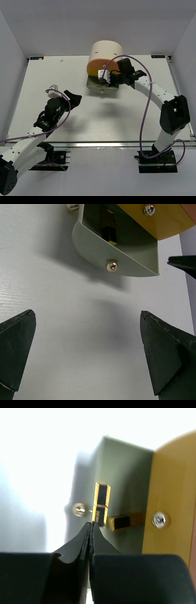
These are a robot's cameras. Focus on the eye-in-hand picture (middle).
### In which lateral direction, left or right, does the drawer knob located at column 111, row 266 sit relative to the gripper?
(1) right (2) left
1

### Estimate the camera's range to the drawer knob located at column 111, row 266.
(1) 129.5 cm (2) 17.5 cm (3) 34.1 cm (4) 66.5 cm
3

